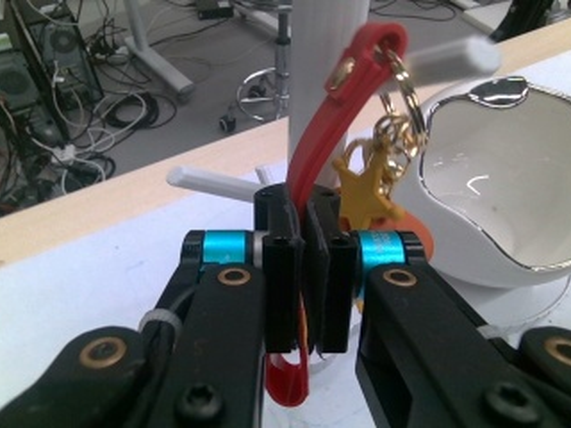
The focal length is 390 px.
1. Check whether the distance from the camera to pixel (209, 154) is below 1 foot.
No
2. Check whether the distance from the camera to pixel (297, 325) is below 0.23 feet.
No
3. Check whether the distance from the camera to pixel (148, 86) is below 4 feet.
No
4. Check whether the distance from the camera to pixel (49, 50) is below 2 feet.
No
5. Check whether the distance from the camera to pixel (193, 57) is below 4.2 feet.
No
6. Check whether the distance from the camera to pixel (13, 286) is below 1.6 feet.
Yes
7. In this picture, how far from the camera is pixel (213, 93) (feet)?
5.0
